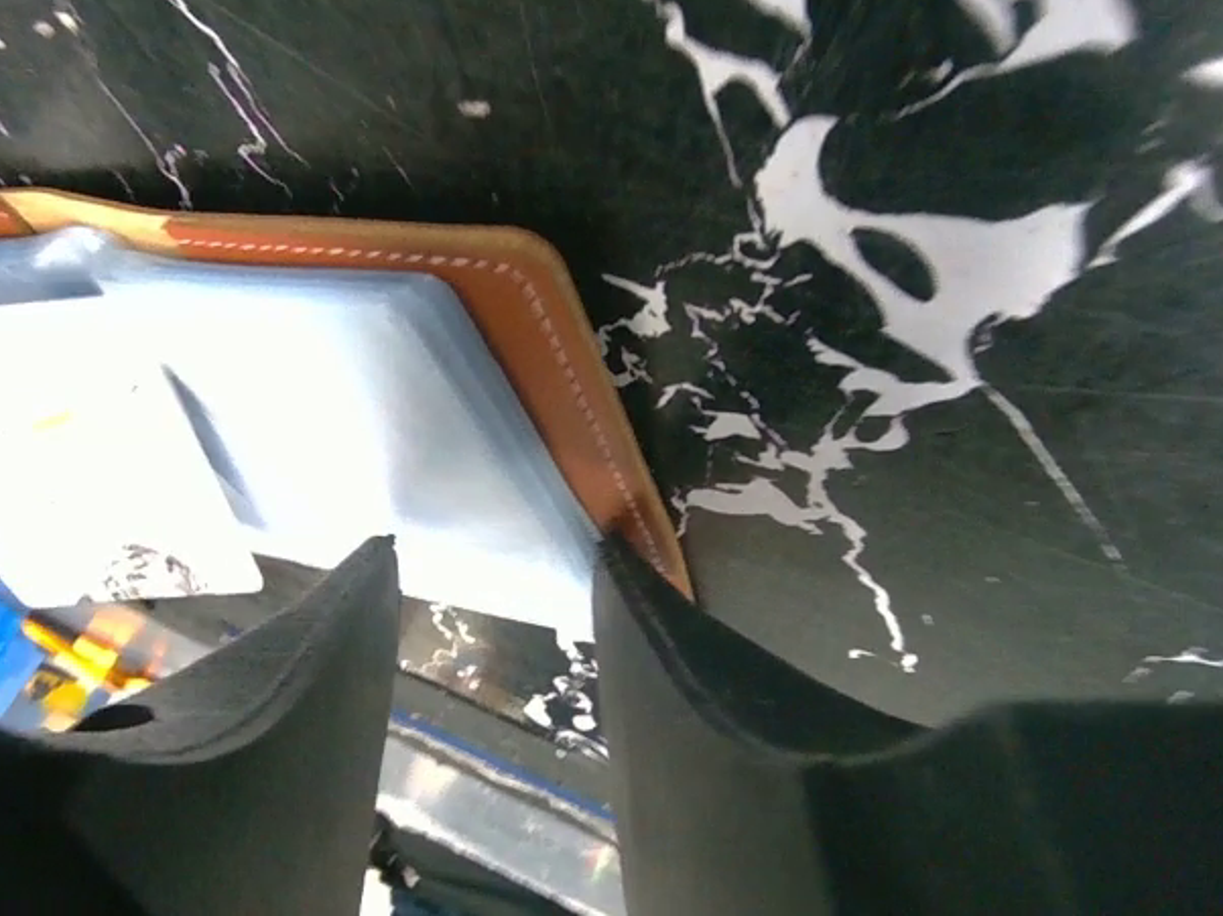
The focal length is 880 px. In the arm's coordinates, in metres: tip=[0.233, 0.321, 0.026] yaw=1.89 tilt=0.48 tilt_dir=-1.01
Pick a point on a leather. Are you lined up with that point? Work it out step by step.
Leather: at (500, 267)
Where the gripper would land: (497, 545)
Error right in the picture ≈ 0.000 m
Error up in the picture ≈ 0.063 m
Picture right, in the arm's axes = (cos(yaw), sin(yaw)) = (cos(1.89), sin(1.89)) = (-0.314, 0.949)
Picture up, in the arm's axes = (-sin(yaw), cos(yaw)) = (-0.949, -0.314)
Move = error right × picture right + error up × picture up = 0.000 × (-0.314, 0.949) + 0.063 × (-0.949, -0.314) = (-0.060, -0.020) m
Target = tip + move = (0.233, 0.321) + (-0.060, -0.020) = (0.173, 0.301) m
Length of the move = √((-0.060)² + (-0.020)²) = 0.063 m
Lined up (within 0.02 m)? 0.063 ≥ 0.02, so no
